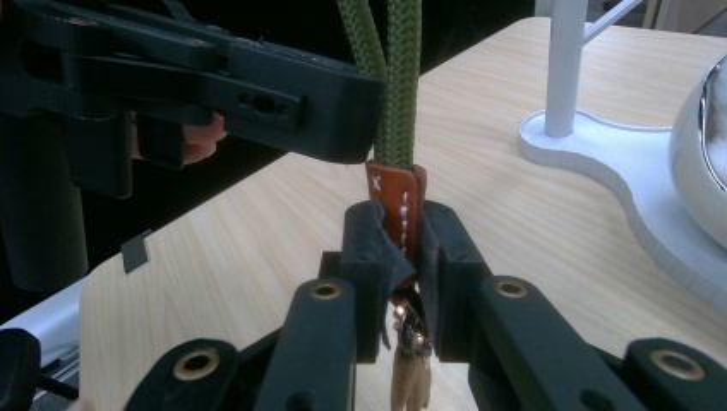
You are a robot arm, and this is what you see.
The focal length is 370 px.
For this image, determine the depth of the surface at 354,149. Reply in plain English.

It's about 0.096 metres away.

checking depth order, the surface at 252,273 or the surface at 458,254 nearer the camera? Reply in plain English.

It's the surface at 458,254.

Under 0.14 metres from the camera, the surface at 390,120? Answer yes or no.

yes

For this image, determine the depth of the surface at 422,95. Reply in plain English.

That's 0.397 metres.

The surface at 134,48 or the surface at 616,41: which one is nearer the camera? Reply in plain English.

Should be the surface at 134,48.

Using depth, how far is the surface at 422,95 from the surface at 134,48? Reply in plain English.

Around 0.341 metres.

